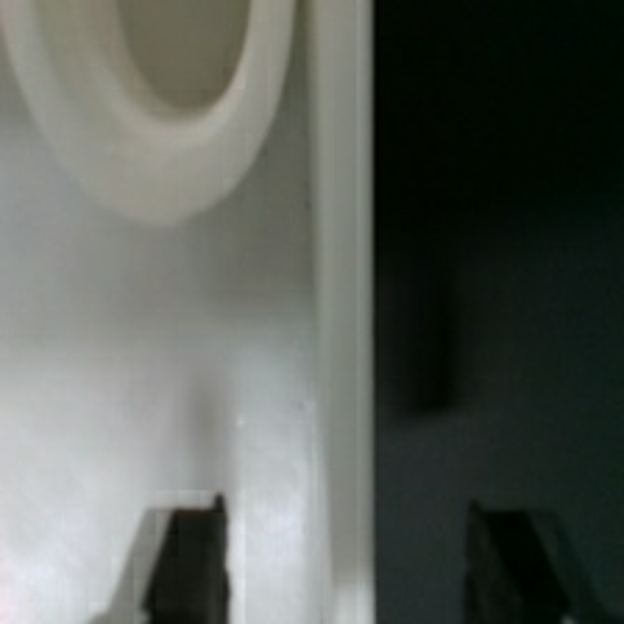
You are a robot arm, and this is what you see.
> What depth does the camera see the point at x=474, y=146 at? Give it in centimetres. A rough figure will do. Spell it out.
nine centimetres
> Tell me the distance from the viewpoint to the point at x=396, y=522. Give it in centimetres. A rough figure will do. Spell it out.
eleven centimetres
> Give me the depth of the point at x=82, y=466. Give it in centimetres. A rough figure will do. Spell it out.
ten centimetres
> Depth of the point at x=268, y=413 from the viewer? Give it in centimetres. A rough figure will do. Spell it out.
ten centimetres
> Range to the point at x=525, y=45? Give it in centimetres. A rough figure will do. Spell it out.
nine centimetres
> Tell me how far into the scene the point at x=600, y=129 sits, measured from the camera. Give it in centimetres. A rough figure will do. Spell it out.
nine centimetres
